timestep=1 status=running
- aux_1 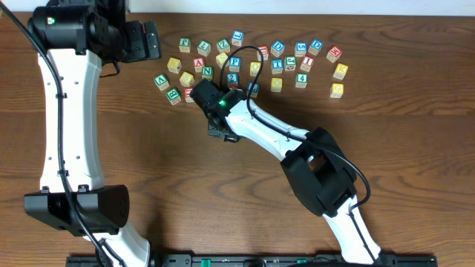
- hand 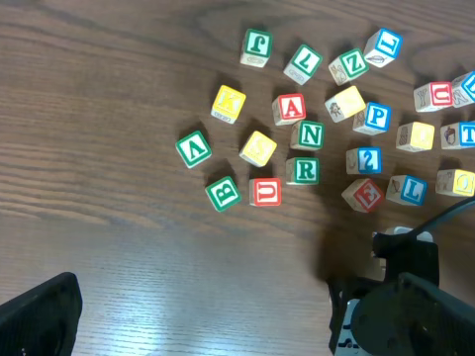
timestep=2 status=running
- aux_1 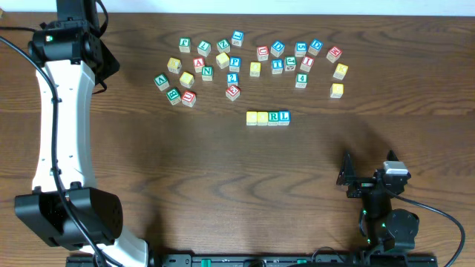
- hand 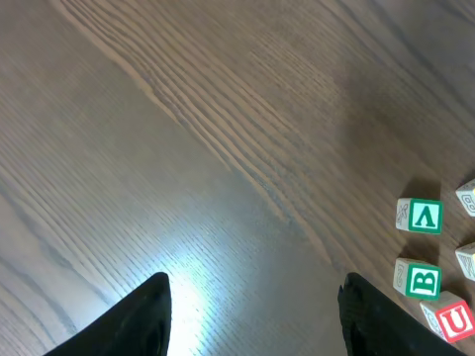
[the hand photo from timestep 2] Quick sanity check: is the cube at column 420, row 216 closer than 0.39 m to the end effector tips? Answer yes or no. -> yes
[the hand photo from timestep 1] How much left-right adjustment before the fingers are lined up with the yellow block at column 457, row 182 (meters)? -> right 0.278 m
